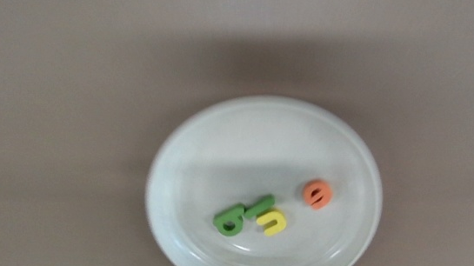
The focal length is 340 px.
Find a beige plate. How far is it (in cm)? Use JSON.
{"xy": [260, 139], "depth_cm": 28.2}
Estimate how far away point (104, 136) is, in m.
0.28
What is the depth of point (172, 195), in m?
0.29
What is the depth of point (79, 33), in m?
0.25
